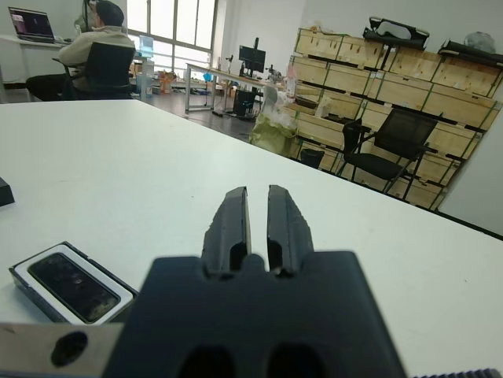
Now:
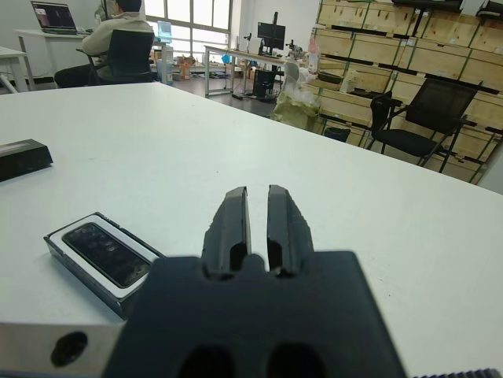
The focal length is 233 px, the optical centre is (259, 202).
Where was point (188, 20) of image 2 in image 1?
[170, 37]
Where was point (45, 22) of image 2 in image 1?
[22, 29]
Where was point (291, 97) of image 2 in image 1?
[269, 118]
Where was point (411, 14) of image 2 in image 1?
[380, 49]
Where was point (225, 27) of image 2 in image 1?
[208, 46]
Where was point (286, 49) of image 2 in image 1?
[266, 72]
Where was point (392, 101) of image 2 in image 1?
[362, 127]
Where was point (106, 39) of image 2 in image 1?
[85, 51]
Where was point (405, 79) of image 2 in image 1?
[373, 108]
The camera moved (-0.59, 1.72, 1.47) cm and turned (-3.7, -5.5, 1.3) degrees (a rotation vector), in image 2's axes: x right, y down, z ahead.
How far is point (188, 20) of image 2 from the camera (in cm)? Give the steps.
Same point in image 1: (170, 37)
Lens distortion: small
Corrected for the turn = (170, 37) rotated by (3.7, 5.5, -1.3) degrees = (187, 21)
Parallax in x = 187 - 188 = -1 px, too small to triangulate
Depth by eye ≈ 447.7 cm
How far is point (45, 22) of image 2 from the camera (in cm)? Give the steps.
Same point in image 1: (22, 29)
Lens distortion: too large to triangulate
Depth by eye ≈ 210.7 cm
